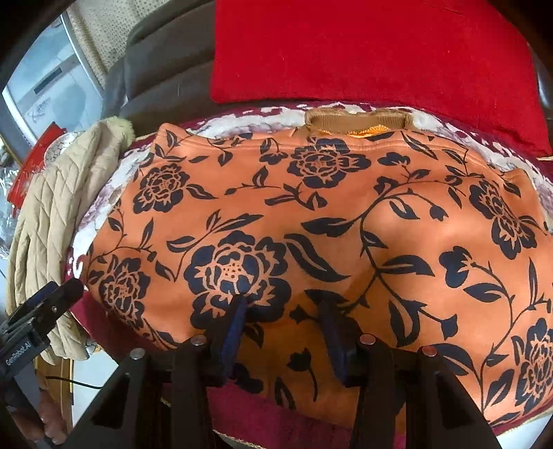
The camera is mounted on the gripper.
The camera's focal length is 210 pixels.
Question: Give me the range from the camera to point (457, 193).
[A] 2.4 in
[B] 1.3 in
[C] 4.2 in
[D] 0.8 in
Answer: [C]

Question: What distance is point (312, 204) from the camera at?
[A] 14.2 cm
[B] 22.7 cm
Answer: [A]

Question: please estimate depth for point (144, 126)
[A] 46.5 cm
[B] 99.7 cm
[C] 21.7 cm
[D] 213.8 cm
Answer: [A]

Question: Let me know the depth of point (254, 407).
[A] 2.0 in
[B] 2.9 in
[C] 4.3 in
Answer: [C]

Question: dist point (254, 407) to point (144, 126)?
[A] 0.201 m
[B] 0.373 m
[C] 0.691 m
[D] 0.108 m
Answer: [C]

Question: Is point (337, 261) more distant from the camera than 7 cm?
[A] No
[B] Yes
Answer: [B]

